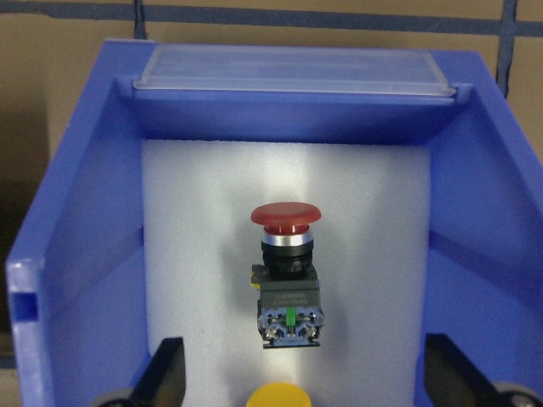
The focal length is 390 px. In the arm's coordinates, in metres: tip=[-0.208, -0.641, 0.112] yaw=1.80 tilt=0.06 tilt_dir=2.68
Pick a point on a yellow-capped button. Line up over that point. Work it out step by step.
Yellow-capped button: at (274, 394)
Spot straight below the gripper: (292, 306)
Gap right in the image ≈ -0.010 m
Gap up in the image ≈ -0.064 m
Image right, in the arm's axes = (cos(yaw), sin(yaw)) = (cos(1.80), sin(1.80)) = (-0.227, 0.974)
Image up, in the arm's axes = (-sin(yaw), cos(yaw)) = (-0.974, -0.227)
Move = gap right * image right + gap up * image up = -0.010 * (-0.227, 0.974) + (-0.064) * (-0.974, -0.227) = (0.065, 0.005) m
New position = tip + move = (-0.208, -0.641) + (0.065, 0.005) = (-0.143, -0.636) m
Length of the move = sqrt(0.065^2 + 0.005^2) = 0.065 m
Already lined up (within 0.02 m)? 0.065 >= 0.02, so no
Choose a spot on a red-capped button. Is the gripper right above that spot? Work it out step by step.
Red-capped button: at (282, 218)
Spot straight below the gripper: (292, 306)
Gap right in the image ≈ -0.005 m
Gap up in the image ≈ 0.046 m
Image right, in the arm's axes = (cos(yaw), sin(yaw)) = (cos(1.80), sin(1.80)) = (-0.227, 0.974)
Image up, in the arm's axes = (-sin(yaw), cos(yaw)) = (-0.974, -0.227)
Move = gap right * image right + gap up * image up = -0.005 * (-0.227, 0.974) + 0.046 * (-0.974, -0.227) = (-0.044, -0.015) m
New position = tip + move = (-0.208, -0.641) + (-0.044, -0.015) = (-0.252, -0.656) m
Length of the move = sqrt((-0.044)^2 + (-0.015)^2) = 0.046 m
Lined up (within 0.02 m)? 0.046 >= 0.02, so no
